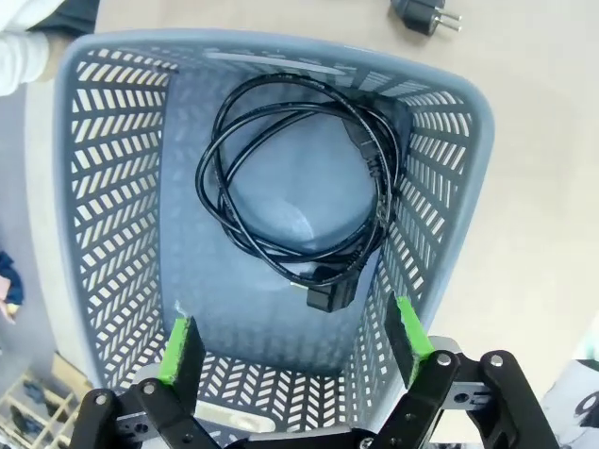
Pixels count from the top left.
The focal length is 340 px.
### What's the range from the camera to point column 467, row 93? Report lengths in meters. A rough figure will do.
0.12 meters, roughly.

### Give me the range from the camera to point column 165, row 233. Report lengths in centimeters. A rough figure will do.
Close to 31 centimeters.

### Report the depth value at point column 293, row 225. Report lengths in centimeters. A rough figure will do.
Looks like 29 centimeters.

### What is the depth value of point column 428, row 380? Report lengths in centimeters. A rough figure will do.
Point column 428, row 380 sits about 8 centimeters away.

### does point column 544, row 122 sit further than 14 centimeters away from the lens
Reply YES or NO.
YES.

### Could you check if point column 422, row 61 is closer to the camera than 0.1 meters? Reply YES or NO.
NO.

